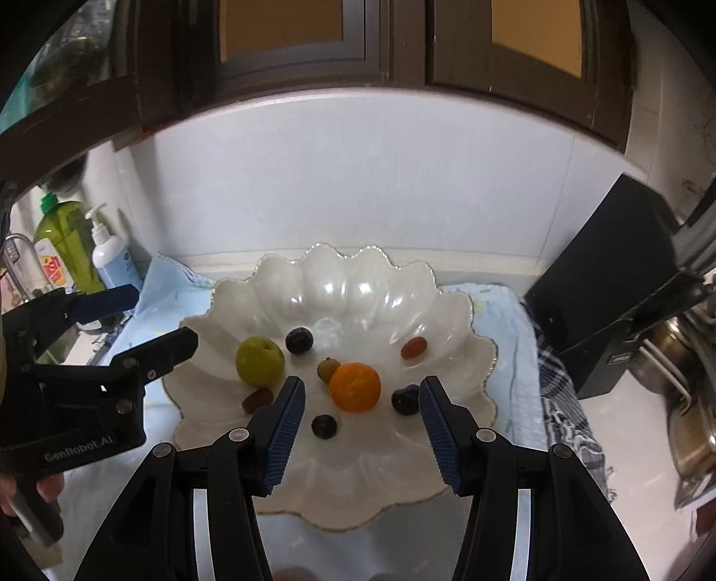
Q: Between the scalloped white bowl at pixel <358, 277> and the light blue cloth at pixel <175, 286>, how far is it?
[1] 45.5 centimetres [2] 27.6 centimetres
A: 2
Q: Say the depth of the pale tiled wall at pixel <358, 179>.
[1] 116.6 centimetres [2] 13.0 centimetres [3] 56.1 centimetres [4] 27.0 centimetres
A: 4
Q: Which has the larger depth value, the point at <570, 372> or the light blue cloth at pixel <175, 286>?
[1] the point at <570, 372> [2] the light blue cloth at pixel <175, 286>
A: 2
